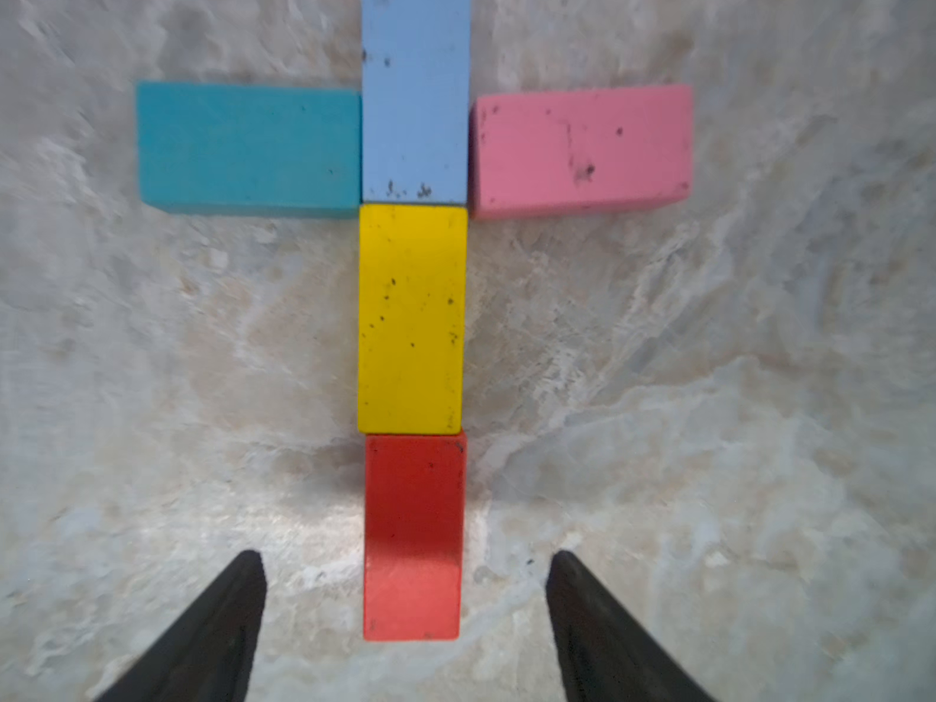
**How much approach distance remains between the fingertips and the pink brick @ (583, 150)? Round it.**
2 in.

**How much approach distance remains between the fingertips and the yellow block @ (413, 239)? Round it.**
2 in.

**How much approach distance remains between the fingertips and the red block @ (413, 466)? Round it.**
1 in.

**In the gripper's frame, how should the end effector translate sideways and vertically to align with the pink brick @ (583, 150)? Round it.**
It's 2 in right and 3 in up in the gripper's frame.

